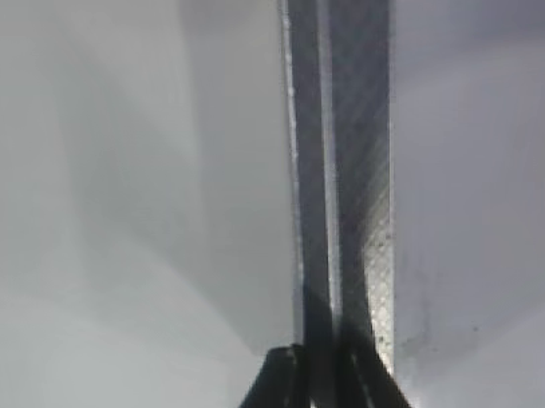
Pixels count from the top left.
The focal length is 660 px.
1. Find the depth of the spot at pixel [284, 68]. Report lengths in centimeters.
approx. 10.6 centimeters
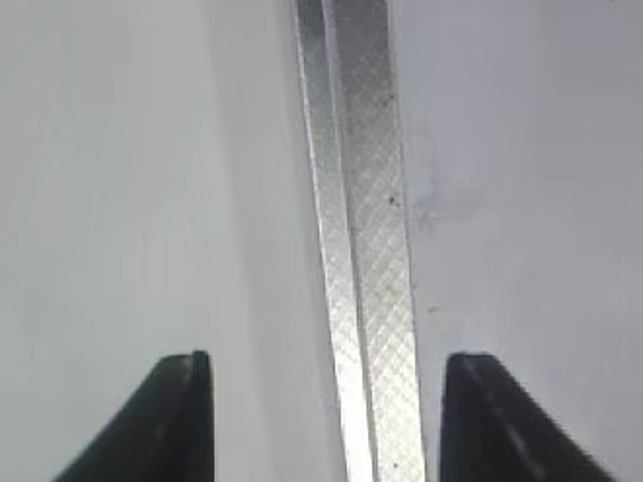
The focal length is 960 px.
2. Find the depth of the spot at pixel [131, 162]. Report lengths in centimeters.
approx. 18.0 centimeters
